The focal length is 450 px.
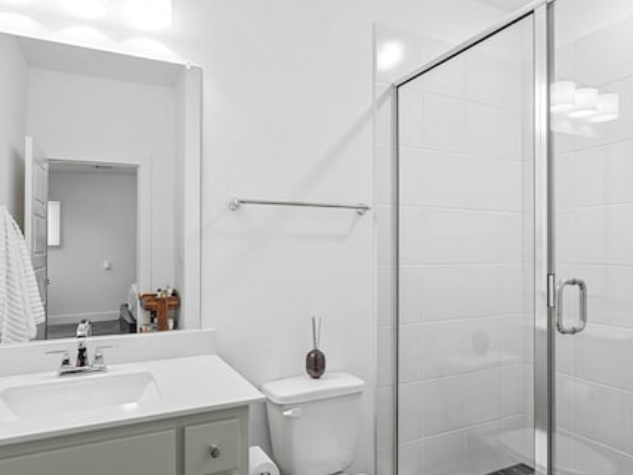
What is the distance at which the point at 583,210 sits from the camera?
1.55m

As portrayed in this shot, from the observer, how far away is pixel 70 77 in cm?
153

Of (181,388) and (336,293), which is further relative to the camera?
(336,293)

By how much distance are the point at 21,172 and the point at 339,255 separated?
126 centimetres

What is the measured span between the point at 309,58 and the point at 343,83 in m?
0.19

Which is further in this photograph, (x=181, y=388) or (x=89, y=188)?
(x=89, y=188)

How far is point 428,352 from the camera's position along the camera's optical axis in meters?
2.06

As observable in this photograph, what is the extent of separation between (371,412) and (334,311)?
52 centimetres

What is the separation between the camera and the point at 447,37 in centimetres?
237

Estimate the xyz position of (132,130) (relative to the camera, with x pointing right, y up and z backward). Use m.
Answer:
(-0.68, 0.39, -1.63)

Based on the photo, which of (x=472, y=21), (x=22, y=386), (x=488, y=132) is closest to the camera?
(x=22, y=386)

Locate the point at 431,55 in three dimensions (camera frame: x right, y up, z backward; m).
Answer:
(0.56, 0.90, -2.29)

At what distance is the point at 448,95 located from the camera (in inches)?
78.4

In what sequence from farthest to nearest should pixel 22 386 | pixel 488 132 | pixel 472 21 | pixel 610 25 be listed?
pixel 472 21 > pixel 488 132 > pixel 610 25 > pixel 22 386

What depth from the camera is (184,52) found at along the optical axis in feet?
5.60

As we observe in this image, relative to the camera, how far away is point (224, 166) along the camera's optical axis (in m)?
1.77

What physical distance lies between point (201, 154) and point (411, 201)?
97cm

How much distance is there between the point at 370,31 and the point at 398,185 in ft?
2.38

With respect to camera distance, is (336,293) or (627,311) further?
(336,293)

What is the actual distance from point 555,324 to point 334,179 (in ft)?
3.36

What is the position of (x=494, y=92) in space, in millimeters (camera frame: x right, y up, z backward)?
(699, 572, -1827)

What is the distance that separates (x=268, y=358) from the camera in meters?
1.85

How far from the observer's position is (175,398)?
123 centimetres
